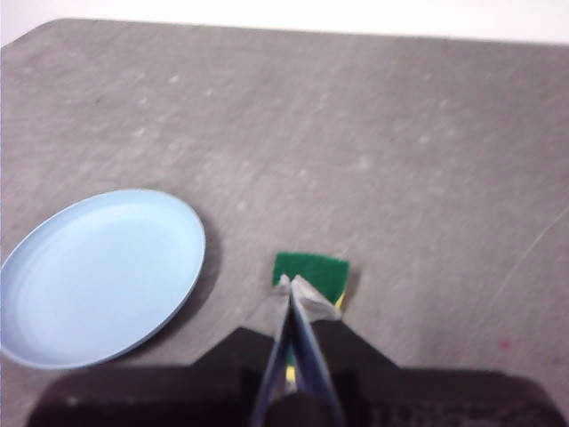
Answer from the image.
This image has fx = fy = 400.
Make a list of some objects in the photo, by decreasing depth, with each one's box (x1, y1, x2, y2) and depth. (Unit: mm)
- light blue plate: [1, 189, 205, 368]; 402 mm
- green sponge: [272, 253, 349, 307]; 349 mm

